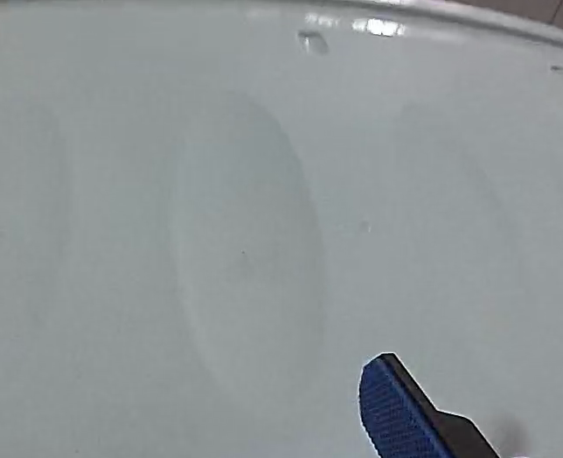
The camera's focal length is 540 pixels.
For the log: distance between the surface at (512, 12) and the surface at (225, 129)? (in inches) Round it. Answer in a sentence.
Answer: I get 29 inches.
I'm checking: the surface at (77, 39) further than 20 inches from the camera? (yes/no)
Answer: No.
Which one's nearer, the surface at (367, 13) or the surface at (265, 365)? Tell me briefly.
Answer: The surface at (265, 365), it seems.
Let me check the distance from the surface at (265, 365) to the surface at (205, 372). (in inches) Round it. Tell me briefly.
Answer: About 1 inch, straight-line.
Is the surface at (531, 371) nearer to the point the photo was taken from than the surface at (225, 129)? (yes/no)
Answer: Yes.
